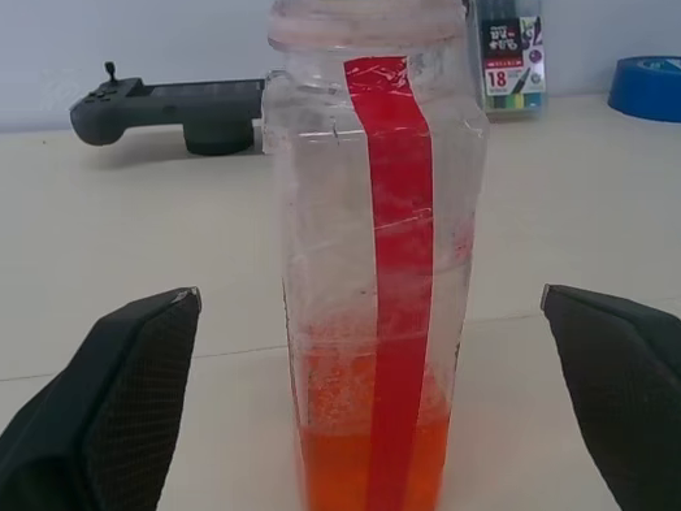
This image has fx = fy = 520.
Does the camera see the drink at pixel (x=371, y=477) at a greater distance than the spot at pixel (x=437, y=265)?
Yes
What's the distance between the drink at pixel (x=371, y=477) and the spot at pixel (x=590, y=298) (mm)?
82 millimetres
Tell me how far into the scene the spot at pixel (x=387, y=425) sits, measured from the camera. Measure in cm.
13.2 centimetres
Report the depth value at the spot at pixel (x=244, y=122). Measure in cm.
44.4 centimetres
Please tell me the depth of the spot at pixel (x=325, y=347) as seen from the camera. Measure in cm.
11.7 centimetres
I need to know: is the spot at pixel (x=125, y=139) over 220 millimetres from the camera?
Yes
